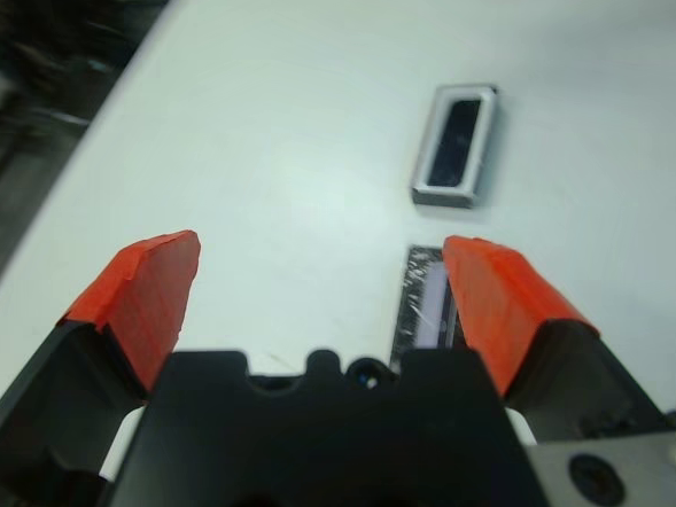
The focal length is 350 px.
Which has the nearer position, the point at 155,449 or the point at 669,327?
the point at 155,449

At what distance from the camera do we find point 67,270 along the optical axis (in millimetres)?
438

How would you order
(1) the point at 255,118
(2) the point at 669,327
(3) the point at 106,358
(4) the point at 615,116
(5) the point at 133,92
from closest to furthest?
(3) the point at 106,358 → (2) the point at 669,327 → (4) the point at 615,116 → (1) the point at 255,118 → (5) the point at 133,92

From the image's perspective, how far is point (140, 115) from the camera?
51.2 centimetres

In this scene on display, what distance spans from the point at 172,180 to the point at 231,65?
17.9 centimetres

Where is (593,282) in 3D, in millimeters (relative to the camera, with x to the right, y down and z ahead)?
(166, 19, 229)

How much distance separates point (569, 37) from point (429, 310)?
0.869 ft

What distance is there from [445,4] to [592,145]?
0.222m

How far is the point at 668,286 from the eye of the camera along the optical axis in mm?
215

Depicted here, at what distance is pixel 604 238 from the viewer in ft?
0.780

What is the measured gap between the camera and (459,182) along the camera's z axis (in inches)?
10.50

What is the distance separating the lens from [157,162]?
450 mm

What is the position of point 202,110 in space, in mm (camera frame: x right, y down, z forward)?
(-178, -187, 457)

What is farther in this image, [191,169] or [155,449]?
[191,169]

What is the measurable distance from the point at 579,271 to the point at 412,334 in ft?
0.381

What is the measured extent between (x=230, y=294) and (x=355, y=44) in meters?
0.307

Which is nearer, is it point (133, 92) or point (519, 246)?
point (519, 246)

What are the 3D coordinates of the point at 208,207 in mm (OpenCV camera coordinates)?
(-144, -52, 382)

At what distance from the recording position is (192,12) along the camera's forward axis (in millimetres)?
573

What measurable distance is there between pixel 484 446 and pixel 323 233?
0.277 metres

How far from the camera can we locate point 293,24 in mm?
456

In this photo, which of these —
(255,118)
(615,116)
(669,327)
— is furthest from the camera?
(255,118)

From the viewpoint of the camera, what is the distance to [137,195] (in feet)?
1.446
